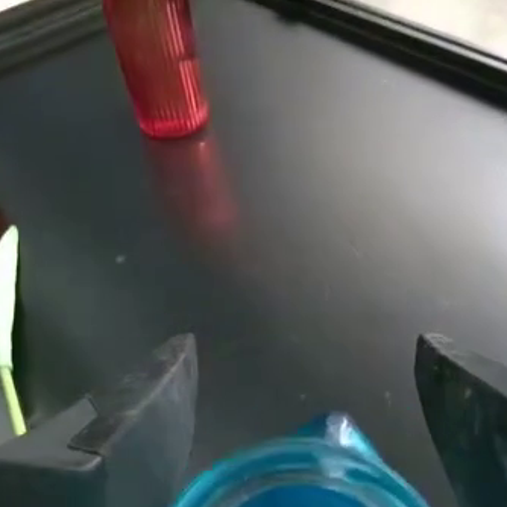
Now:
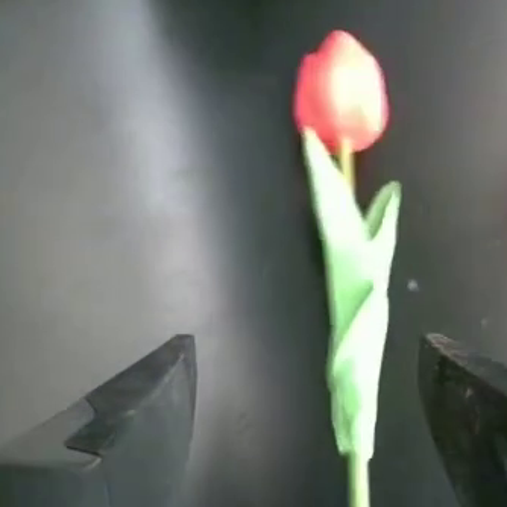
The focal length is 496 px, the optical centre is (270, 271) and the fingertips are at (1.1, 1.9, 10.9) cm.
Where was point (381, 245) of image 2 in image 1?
[5, 267]
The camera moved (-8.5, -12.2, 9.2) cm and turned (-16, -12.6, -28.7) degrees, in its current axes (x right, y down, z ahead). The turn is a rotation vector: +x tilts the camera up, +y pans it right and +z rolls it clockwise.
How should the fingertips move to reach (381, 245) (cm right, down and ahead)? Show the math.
Same point in image 1: (5, 267)
Lens distortion: small
With the camera's turn undone = (5, 267) rotated by (16, 12.6, 28.7) degrees = (182, 34)
Shift in y = 34 − 245 = -211 px
Pixels from centre = 34 − 271 = -237 px
Depth = (focal length × move down − pixels from centre × move ahead) / shift = (496 × (-12.2) − (-237) × 9.2) / (-211) = (-6051.2 − (-2180.4)) / (-211) = -3870.8 / (-211) = 18.3 cm
Right of the camera = (x − centre x) × depth / focal length = (381 − 270) × 18.3 / 496 = 4.1 cm
Down from the camera = (y − centre y) × depth / focal length = (245 − 271) × 18.3 / 496 = -1.0 cm
Offset = (right, down, depth) − fingertips = (4.1, -1.0, 18.3) − (1.1, 1.9, 10.9) = (3.0, -2.9, 7.4) cm
Between the fingers? no
